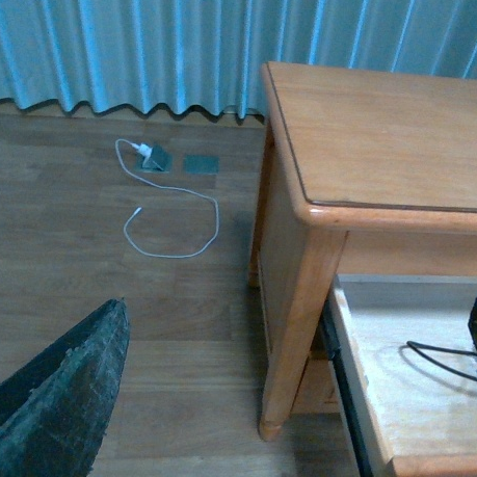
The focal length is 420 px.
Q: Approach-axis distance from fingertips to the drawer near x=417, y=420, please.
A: 20.0 cm
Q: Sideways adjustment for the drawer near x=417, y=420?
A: Right: 16.6 cm
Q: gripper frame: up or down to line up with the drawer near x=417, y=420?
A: Down
